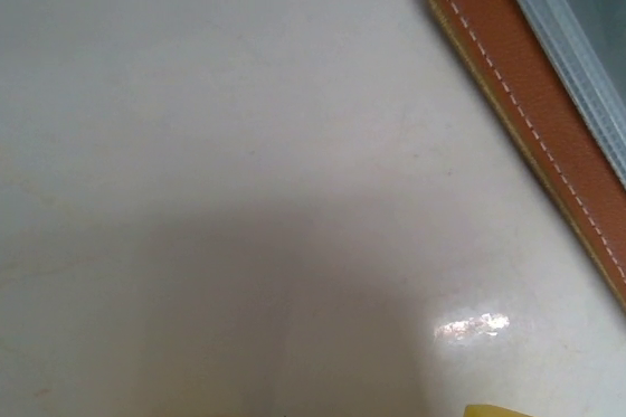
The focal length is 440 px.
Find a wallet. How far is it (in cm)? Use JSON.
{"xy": [486, 28], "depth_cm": 8.2}
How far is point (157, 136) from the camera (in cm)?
7.6
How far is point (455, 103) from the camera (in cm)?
8.9
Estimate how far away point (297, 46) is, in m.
0.079
